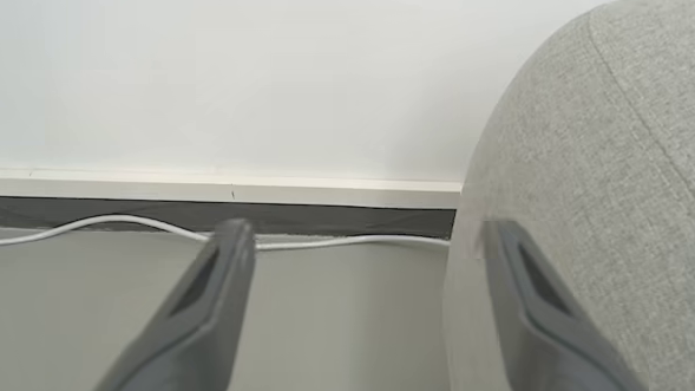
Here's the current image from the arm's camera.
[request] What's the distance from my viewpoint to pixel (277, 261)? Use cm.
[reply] 55.2 centimeters.
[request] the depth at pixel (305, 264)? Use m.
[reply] 0.549 meters.
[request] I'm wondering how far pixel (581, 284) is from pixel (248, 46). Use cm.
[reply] 35.5 centimeters.
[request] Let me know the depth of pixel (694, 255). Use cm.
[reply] 15.9 centimeters.
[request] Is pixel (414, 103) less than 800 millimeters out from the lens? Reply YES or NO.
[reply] YES.
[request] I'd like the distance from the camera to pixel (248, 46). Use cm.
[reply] 47.2 centimeters.
